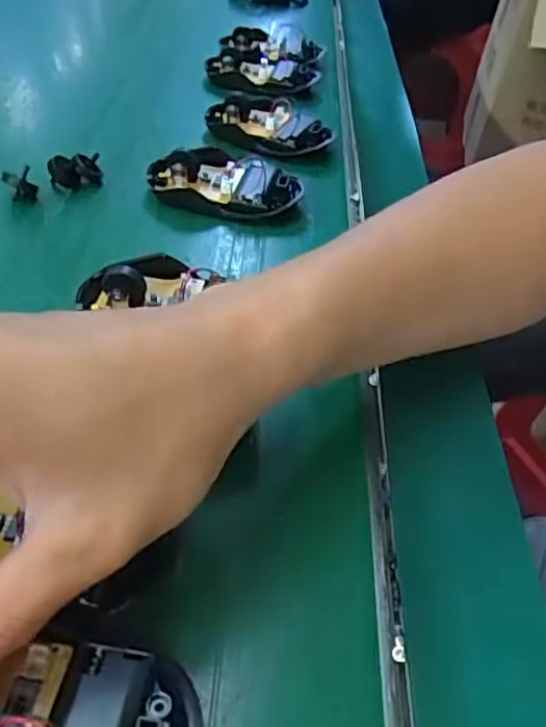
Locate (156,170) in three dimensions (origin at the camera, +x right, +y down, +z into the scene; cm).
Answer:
(-7.2, -12.0, 39.4)

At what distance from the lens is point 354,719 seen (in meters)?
0.22

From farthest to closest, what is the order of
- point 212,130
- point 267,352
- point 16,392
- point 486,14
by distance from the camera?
point 486,14 → point 212,130 → point 267,352 → point 16,392

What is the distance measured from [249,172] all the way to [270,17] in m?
0.40

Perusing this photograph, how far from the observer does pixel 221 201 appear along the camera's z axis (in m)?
0.39

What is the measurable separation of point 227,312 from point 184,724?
11.6 cm

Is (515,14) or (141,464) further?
(515,14)

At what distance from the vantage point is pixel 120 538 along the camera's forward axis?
6.30 inches

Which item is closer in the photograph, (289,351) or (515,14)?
(289,351)

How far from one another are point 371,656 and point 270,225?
24.0 centimetres

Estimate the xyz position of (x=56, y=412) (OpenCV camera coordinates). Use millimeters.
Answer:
(-49, 11, 147)

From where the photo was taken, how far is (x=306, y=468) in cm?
26.2

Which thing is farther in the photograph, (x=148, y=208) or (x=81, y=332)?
(x=148, y=208)

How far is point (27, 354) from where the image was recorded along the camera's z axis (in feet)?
0.49

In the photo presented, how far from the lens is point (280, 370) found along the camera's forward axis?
7.26 inches

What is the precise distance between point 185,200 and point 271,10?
1.466 ft

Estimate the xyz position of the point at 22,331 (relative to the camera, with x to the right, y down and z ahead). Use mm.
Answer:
(-60, -8, 154)

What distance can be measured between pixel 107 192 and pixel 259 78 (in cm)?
21.4

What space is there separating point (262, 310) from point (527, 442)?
898 mm

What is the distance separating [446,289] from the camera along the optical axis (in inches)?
9.79

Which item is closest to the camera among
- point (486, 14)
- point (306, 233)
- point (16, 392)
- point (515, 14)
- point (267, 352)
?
point (16, 392)

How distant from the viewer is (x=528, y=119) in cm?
104.6

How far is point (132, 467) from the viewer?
15.5 centimetres
